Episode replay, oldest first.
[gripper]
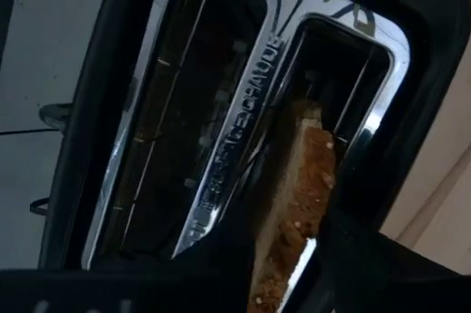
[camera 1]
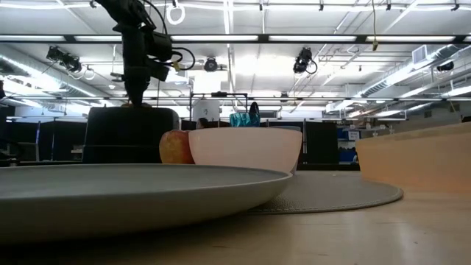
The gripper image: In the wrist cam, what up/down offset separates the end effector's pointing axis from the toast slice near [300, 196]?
up by 19 mm
